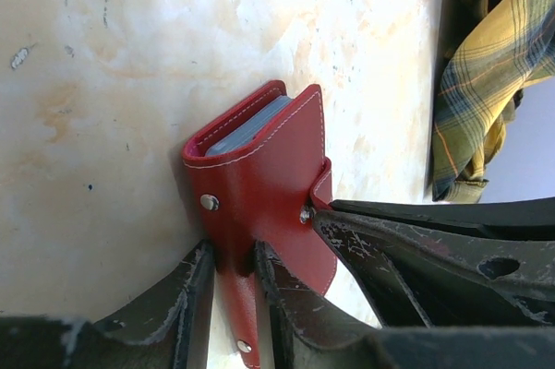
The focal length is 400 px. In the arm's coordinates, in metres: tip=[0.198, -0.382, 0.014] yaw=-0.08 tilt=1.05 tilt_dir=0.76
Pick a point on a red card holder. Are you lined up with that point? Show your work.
Red card holder: at (257, 183)
Going straight down, the gripper lands at: (230, 249)
Gap right in the picture: about 0.000 m
Gap up in the picture: about 0.026 m
Picture right, in the arm's axes = (cos(yaw), sin(yaw)) = (cos(-0.08), sin(-0.08)) = (0.997, -0.080)
Picture up, in the arm's axes = (-sin(yaw), cos(yaw)) = (0.080, 0.997)
Move = gap right * picture right + gap up * picture up = 0.000 * (0.997, -0.080) + 0.026 * (0.080, 0.997) = (0.002, 0.026) m
Target = tip + move = (0.198, -0.382) + (0.002, 0.026) = (0.200, -0.356) m
Distance to move = sqrt(0.002^2 + 0.026^2) = 0.026 m
Lined up (within 0.02 m)? 0.026 >= 0.02, so no
